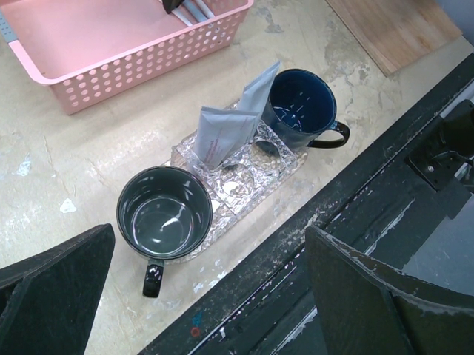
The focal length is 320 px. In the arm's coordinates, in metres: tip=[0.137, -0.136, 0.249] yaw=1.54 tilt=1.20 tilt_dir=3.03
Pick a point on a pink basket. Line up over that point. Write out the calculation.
Pink basket: at (64, 35)
Going straight down, the gripper lands at: (174, 270)
Offset right in the picture ≈ -0.170 m
Offset up in the picture ≈ 0.308 m
Picture right, in the arm's axes = (cos(yaw), sin(yaw)) = (cos(1.54), sin(1.54)) = (0.031, 1.000)
Picture up, in the arm's axes = (-sin(yaw), cos(yaw)) = (-1.000, 0.031)
Move = offset right × picture right + offset up × picture up = -0.170 × (0.031, 1.000) + 0.308 × (-1.000, 0.031) = (-0.313, -0.160) m
Target = tip + move = (0.137, -0.136) + (-0.313, -0.160) = (-0.176, -0.296) m
Distance to move = √((-0.313)² + (-0.160)²) = 0.352 m
Lined up before the move (within 0.02 m)? 0.352 ≥ 0.02, so no
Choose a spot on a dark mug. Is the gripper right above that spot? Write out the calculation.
Dark mug: at (299, 111)
Going straight down, the gripper lands at: (174, 270)
Offset right in the picture ≈ 0.156 m
Offset up in the picture ≈ 0.210 m
Picture right, in the arm's axes = (cos(yaw), sin(yaw)) = (cos(1.54), sin(1.54)) = (0.031, 1.000)
Picture up, in the arm's axes = (-sin(yaw), cos(yaw)) = (-1.000, 0.031)
Move = offset right × picture right + offset up × picture up = 0.156 × (0.031, 1.000) + 0.210 × (-1.000, 0.031) = (-0.205, 0.163) m
Target = tip + move = (0.137, -0.136) + (-0.205, 0.163) = (-0.068, 0.027) m
Distance to move = √((-0.205)² + 0.163²) = 0.262 m
Lined up (within 0.02 m)? 0.262 ≥ 0.02, so no
